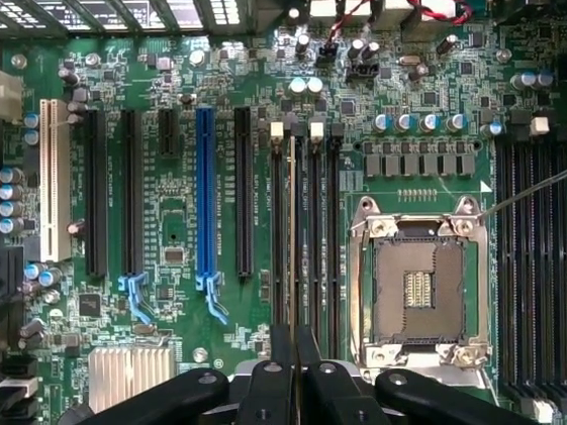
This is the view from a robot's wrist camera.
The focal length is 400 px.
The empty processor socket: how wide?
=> 4.9 cm
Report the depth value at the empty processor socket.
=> 22.0 cm
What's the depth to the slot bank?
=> 21.8 cm
